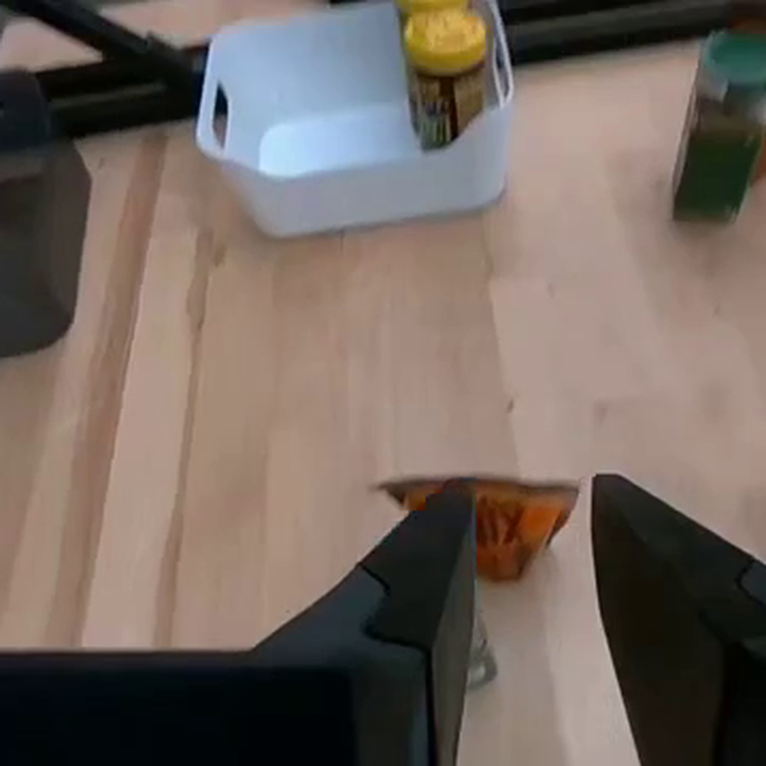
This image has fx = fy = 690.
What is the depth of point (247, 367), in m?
0.427
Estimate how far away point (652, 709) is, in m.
0.079
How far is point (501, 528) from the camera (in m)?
0.310
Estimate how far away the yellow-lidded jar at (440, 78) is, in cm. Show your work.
Real size: about 4.5 cm
Opposite edges: (409, 78), (484, 78)
Size in pixels = 484 - 409 = 75 px
Distance = focal length * real size / size in pixels = 690 * 4.5 / 75 = 41.4 cm
